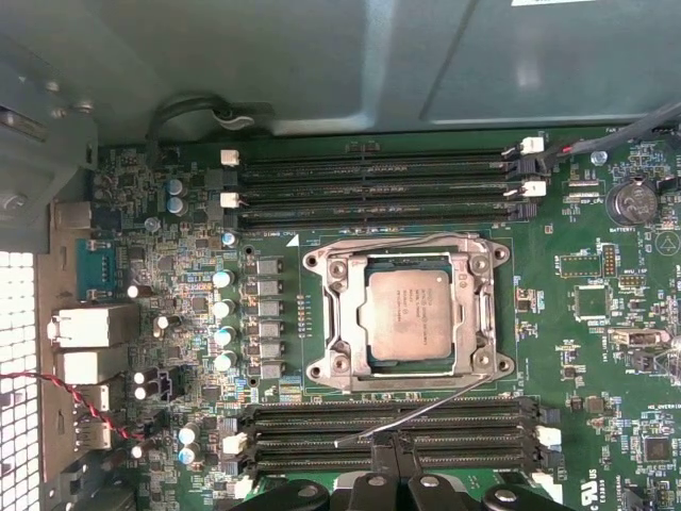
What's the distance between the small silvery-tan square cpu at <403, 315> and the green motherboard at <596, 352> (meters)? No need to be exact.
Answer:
Around 0.10 meters.
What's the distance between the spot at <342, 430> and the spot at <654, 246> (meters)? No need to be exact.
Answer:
Around 0.18 meters.
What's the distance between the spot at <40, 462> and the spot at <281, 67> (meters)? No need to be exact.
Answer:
Around 0.19 meters.
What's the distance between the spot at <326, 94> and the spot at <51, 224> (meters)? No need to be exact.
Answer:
Around 0.14 meters.
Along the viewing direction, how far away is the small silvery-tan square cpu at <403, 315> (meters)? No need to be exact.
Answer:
Close to 0.20 meters.
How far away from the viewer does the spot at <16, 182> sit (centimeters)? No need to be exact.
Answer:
I'd say 15 centimeters.
